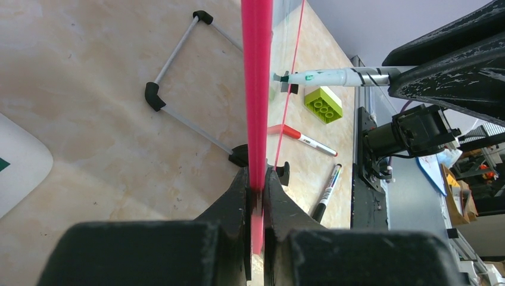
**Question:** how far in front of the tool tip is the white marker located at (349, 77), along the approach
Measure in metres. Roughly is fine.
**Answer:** 0.03 metres

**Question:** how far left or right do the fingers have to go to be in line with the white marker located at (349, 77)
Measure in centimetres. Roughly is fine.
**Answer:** 5 centimetres right

